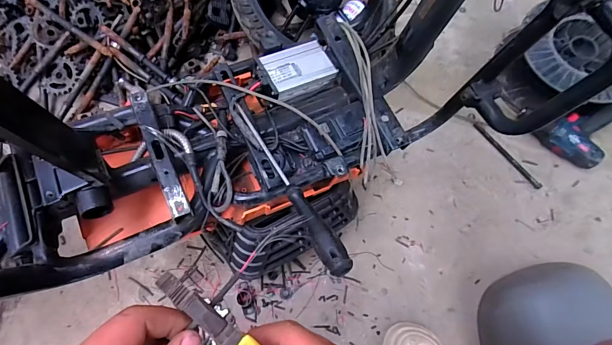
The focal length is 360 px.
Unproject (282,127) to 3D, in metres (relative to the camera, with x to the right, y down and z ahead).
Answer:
(-0.037, -0.066, 0.526)

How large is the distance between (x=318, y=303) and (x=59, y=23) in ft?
2.844

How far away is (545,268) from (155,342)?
0.727 meters

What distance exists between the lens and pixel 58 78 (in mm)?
768

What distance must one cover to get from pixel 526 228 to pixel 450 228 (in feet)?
0.597

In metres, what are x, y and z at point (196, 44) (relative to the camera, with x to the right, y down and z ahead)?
(-0.269, -0.309, 0.850)

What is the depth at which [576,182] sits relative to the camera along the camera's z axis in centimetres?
91.7

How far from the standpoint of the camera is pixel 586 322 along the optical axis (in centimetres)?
65.9

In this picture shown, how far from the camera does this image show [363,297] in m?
0.734

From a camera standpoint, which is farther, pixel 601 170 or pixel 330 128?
pixel 601 170

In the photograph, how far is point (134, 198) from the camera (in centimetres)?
51.4

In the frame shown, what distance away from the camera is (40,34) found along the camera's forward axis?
2.541 ft

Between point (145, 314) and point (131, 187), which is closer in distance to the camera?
point (145, 314)

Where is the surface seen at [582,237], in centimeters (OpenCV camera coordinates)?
(60.6, 14.6, 87.1)

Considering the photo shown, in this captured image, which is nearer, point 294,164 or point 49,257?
point 49,257

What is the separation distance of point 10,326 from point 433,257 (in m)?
0.866

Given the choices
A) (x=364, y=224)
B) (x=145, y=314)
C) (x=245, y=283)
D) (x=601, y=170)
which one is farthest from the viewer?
(x=601, y=170)

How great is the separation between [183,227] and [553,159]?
2.904ft

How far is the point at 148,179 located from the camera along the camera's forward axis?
470 mm

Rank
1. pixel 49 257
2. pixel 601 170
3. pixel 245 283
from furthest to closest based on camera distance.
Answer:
pixel 601 170 → pixel 245 283 → pixel 49 257

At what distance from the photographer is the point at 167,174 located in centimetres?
43.4

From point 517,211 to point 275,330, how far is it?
2.636 feet

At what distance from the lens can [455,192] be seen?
2.800 feet
